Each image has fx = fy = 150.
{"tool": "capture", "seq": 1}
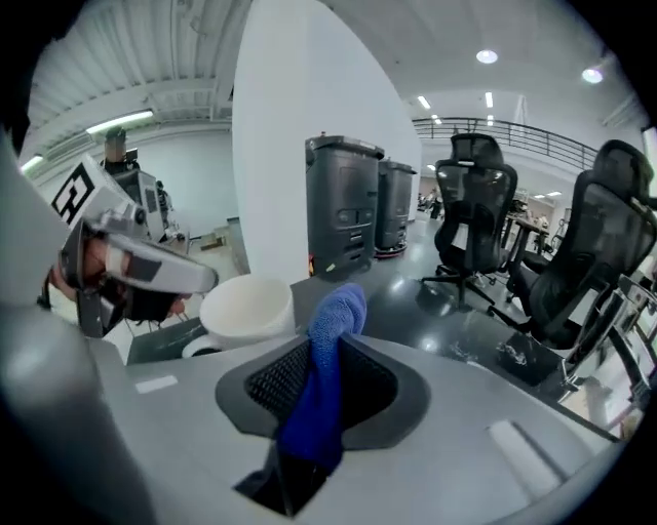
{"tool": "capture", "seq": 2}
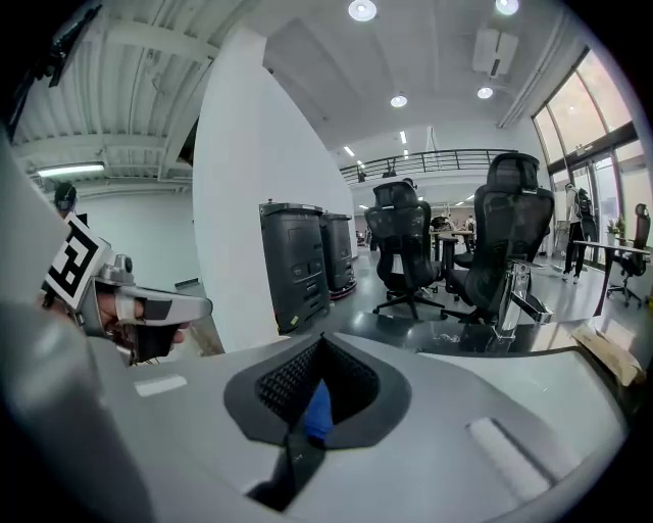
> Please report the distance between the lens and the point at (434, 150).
around 4.312 m
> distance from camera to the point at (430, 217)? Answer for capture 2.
around 0.844 m
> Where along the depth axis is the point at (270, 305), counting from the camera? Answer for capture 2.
around 0.724 m
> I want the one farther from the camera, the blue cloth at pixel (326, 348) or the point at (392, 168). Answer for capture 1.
the point at (392, 168)
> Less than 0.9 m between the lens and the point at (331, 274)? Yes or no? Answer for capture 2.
no
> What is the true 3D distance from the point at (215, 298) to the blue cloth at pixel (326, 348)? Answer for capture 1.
around 0.103 m
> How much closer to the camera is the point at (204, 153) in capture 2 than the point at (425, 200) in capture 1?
4.331 m
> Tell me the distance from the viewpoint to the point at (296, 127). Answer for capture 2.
around 2.045 m
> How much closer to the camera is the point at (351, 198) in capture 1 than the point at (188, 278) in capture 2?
1.977 m
